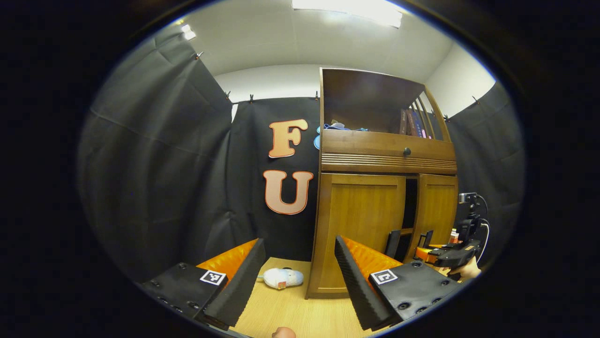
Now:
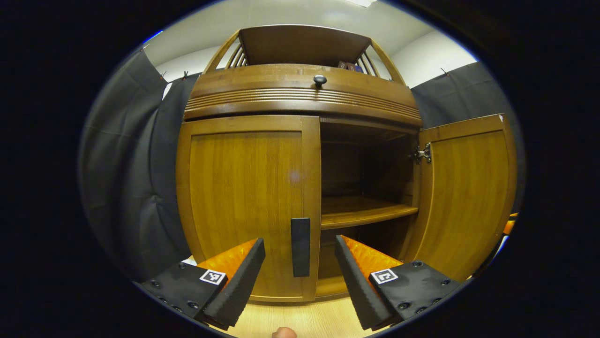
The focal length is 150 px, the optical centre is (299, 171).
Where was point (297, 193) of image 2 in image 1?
[392, 218]
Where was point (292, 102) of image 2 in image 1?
[392, 167]
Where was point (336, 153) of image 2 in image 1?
hidden
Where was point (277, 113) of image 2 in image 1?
[385, 174]
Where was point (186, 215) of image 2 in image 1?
[320, 234]
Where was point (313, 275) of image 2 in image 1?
hidden
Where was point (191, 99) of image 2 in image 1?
[323, 152]
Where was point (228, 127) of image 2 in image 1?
[359, 180]
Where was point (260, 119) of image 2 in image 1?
[378, 177]
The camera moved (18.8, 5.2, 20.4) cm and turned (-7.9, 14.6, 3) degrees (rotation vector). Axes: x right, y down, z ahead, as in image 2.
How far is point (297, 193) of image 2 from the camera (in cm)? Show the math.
Same point in image 1: (392, 218)
Lens distortion: too large to triangulate
Depth by eye ≈ 24.7 cm
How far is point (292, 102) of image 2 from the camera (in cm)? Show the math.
Same point in image 1: (392, 167)
Lens distortion: too large to triangulate
Depth by eye ≈ 23.7 cm
